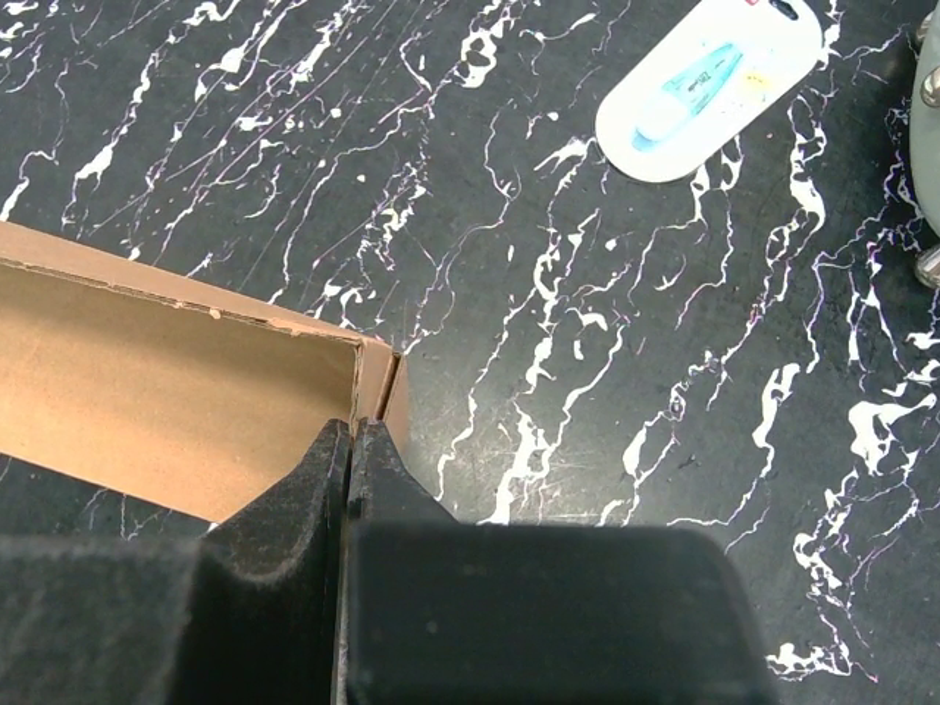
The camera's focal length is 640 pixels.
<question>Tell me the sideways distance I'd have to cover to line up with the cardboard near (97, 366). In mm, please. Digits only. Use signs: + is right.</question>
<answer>-79</answer>
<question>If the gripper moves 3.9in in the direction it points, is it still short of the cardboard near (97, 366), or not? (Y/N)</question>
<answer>N</answer>
